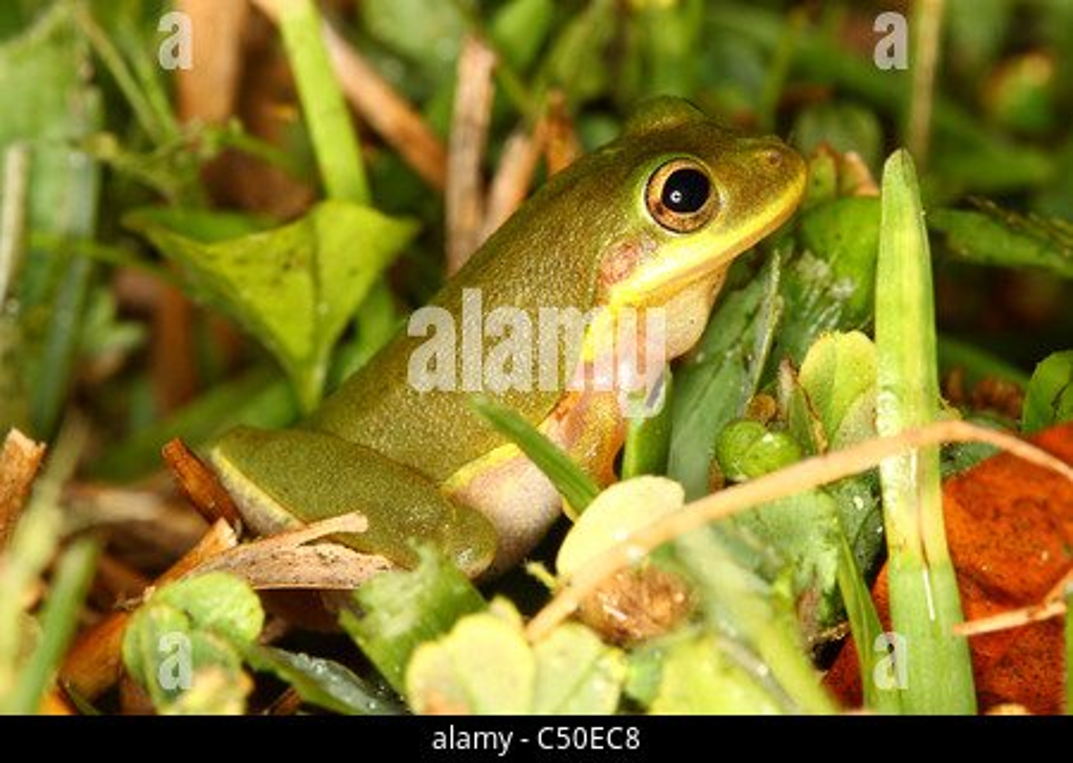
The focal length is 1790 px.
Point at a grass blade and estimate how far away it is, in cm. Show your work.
Pixel: (914, 470)
Edge pixels: (895, 156), (933, 709)
Span in the image = sqrt((933 - 895)^2 + (709 - 156)^2) = 554 px
Actual span ≈ 2.4 cm
Distance = focal length * actual span / span in the image = 1790 * 2.4 / 554 = 7.8 cm
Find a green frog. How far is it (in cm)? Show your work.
Pixel: (509, 289)
Edge pixels: (261, 532), (780, 141)
Span in the image = sqrt((780 - 261)^2 + (532 - 141)^2) = 650 px
Actual span ≈ 3.4 cm
Distance = focal length * actual span / span in the image = 1790 * 3.4 / 650 = 9.4 cm
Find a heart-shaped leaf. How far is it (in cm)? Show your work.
Pixel: (287, 277)
Edge pixels: (127, 225), (370, 284)
Span in the image = sqrt((370 - 127)^2 + (284 - 225)^2) = 250 px
Actual span ≈ 1.4 cm
Distance = focal length * actual span / span in the image = 1790 * 1.4 / 250 = 10.0 cm
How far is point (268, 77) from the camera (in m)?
0.123
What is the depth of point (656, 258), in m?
0.093
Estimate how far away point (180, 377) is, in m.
0.119
